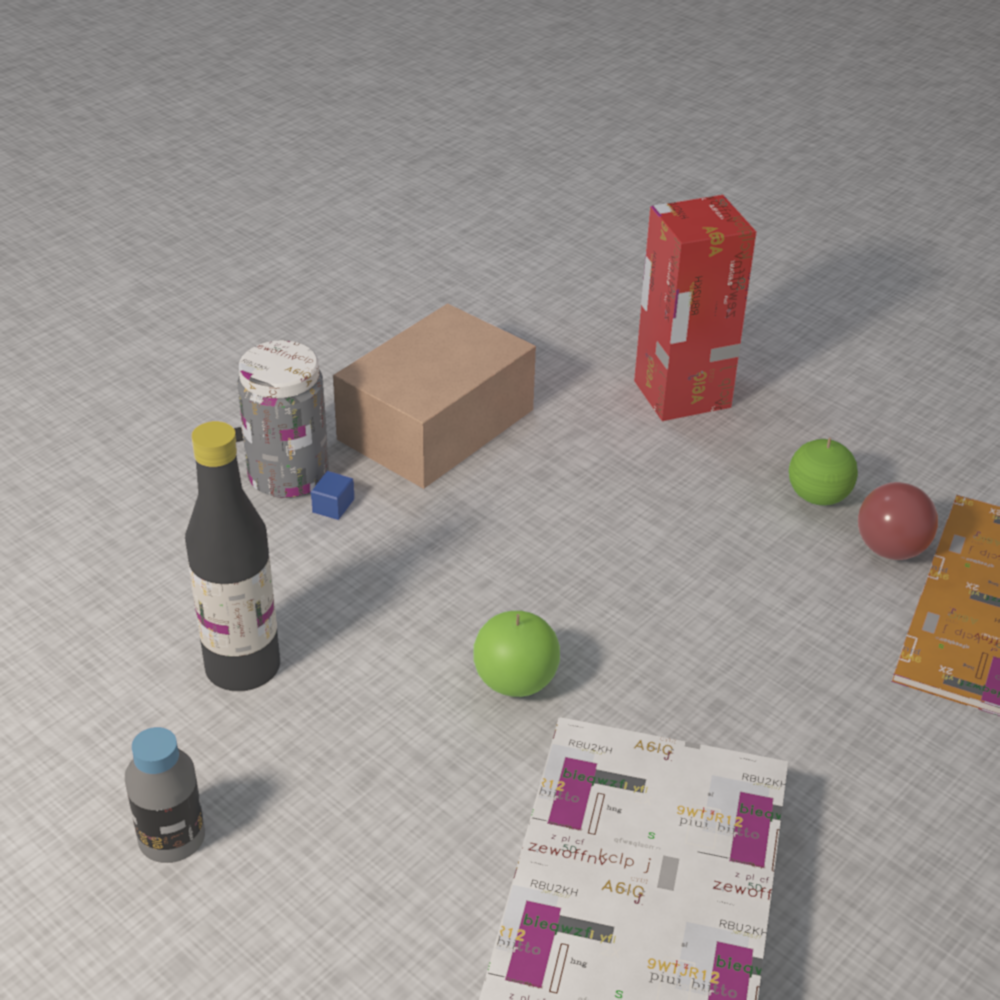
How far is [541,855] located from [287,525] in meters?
0.433

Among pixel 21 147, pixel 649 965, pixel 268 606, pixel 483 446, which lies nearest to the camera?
pixel 649 965

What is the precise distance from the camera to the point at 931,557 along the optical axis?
134.0cm

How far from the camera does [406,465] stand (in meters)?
1.395

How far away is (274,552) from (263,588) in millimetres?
176

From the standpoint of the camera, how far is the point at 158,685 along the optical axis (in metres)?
1.209

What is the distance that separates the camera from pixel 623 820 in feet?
3.523

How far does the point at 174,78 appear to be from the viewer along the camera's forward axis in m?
2.025

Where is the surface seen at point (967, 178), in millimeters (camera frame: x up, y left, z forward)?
(387, -562, 1860)

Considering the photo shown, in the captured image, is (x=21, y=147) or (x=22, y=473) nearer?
(x=22, y=473)

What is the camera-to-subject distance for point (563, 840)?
1.060 m

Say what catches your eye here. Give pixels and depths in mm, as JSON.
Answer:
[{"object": "bottle", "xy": [164, 797], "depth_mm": 1038}, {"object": "box", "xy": [693, 305], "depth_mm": 1401}]

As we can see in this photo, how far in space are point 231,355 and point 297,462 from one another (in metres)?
0.245

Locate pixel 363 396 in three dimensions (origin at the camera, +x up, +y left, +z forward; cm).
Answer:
(9.3, 12.2, 138.5)

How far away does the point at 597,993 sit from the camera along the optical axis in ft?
3.184

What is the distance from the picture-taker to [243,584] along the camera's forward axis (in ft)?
3.726

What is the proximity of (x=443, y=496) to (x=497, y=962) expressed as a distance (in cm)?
50.4

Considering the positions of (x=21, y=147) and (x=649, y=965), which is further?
(x=21, y=147)
